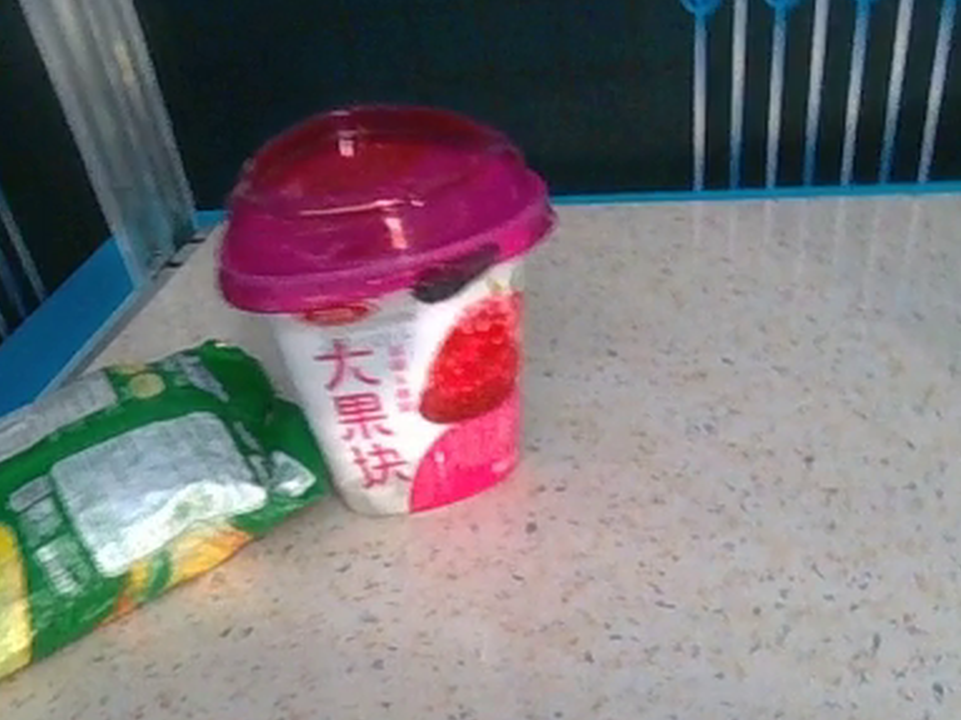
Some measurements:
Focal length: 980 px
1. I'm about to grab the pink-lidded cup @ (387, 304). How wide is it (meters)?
0.090 meters
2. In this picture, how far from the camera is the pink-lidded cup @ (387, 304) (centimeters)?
26.9 centimeters
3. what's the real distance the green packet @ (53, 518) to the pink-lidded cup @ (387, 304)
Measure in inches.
5.1 inches
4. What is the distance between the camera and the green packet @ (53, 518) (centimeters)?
30.7 centimeters
